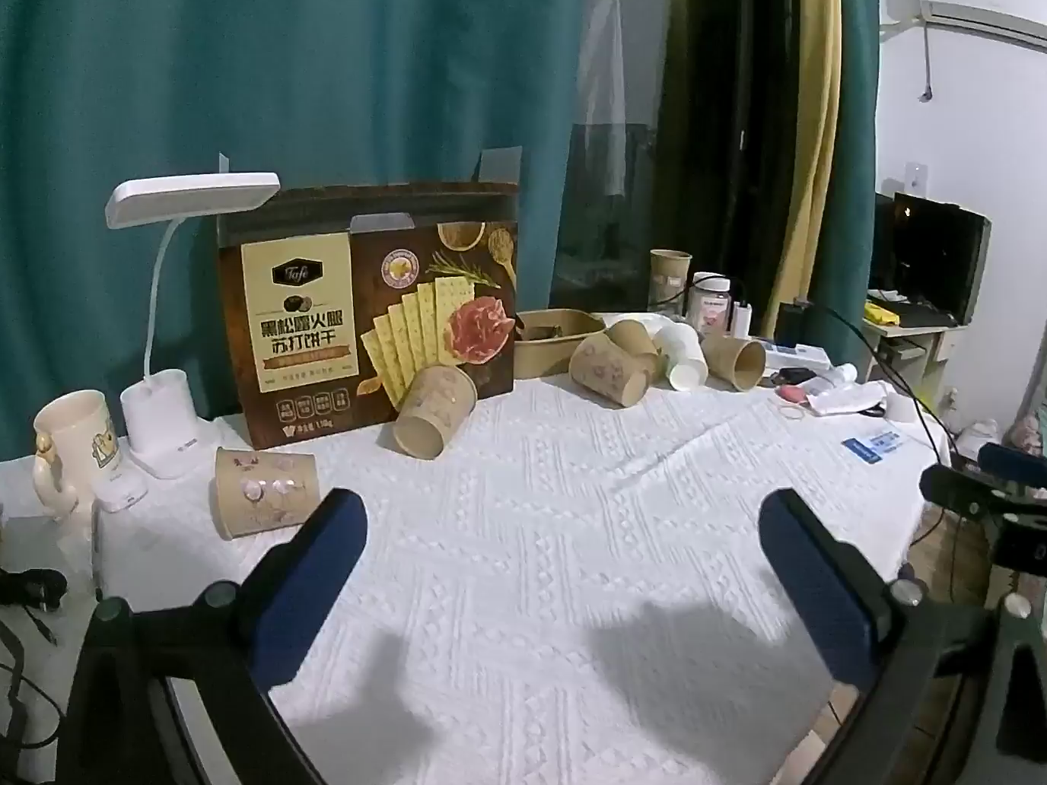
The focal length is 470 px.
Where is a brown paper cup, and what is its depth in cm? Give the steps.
Location: (441, 395)
Endpoints: (402, 450), (460, 370)
Span in pixels = √((460 - 402)² + (450 - 370)²) = 99 px
Physical span ≈ 10.4 cm
Distance from the camera = focal length × physical span / span in pixels = 470 × 10.4 / 99 = 49.4 cm
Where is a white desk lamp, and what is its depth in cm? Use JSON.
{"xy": [167, 433], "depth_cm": 36.1}
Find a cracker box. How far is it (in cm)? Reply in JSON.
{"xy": [348, 289], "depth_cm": 43.3}
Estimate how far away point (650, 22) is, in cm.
123.7
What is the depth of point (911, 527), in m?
0.359
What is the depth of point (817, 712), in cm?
20.0
